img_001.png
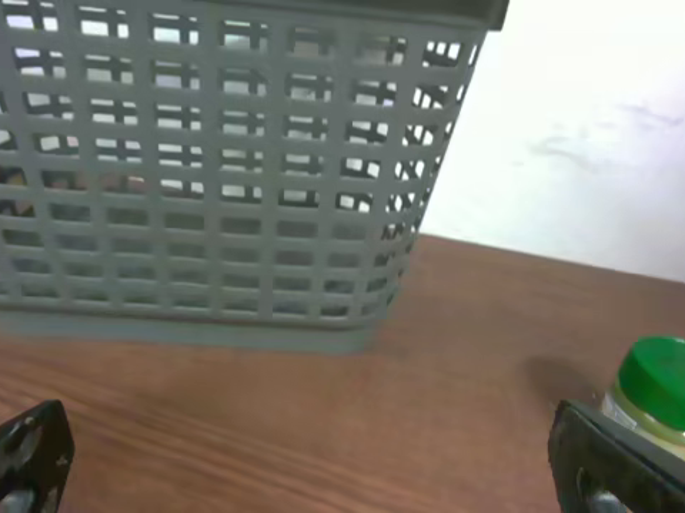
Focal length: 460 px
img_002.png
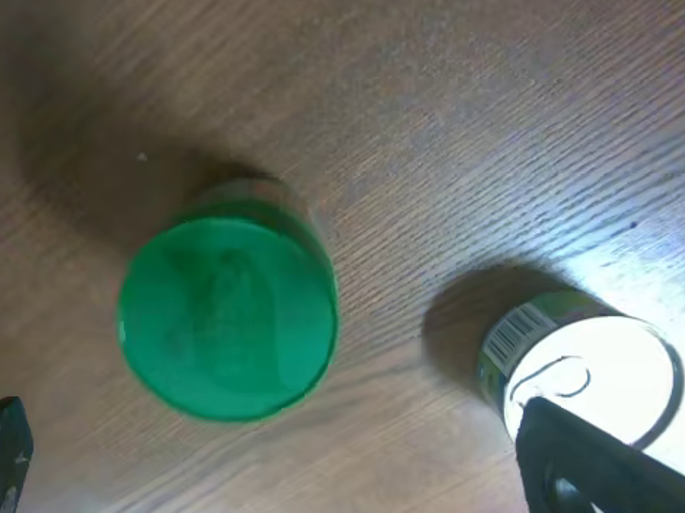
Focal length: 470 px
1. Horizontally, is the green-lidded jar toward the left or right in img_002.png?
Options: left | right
left
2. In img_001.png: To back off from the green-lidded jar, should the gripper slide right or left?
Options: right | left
left
